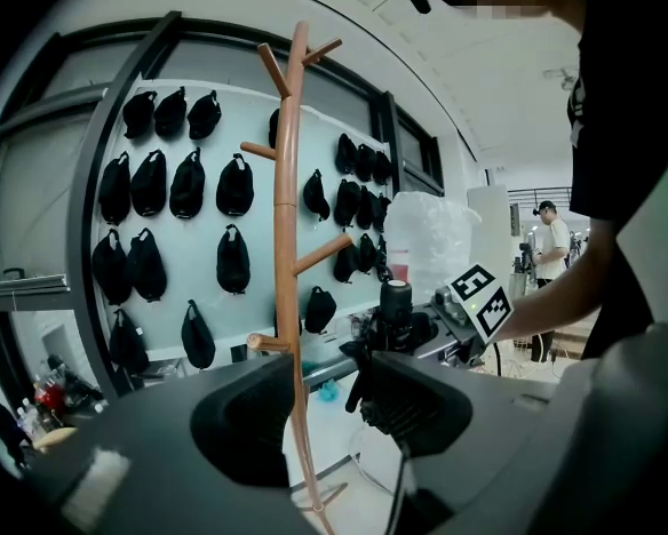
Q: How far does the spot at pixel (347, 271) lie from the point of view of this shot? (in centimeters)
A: 95.6 cm.
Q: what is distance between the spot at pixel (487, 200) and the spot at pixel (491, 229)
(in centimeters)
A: 29.5 cm.
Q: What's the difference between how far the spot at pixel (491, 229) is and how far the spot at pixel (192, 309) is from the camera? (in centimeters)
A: 74.2 cm.
